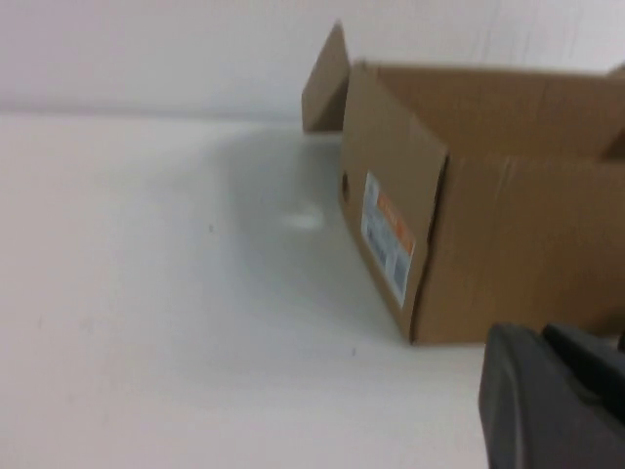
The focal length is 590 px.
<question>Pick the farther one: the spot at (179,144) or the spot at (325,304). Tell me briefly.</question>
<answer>Probably the spot at (179,144).</answer>
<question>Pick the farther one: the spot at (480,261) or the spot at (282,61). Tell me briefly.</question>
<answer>Probably the spot at (282,61).</answer>
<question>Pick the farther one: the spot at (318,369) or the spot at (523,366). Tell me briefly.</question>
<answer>Probably the spot at (318,369).</answer>
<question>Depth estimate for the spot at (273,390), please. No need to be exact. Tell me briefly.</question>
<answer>Maybe 0.35 m.</answer>
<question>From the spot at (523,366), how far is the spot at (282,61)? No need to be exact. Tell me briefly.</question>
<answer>0.67 m</answer>
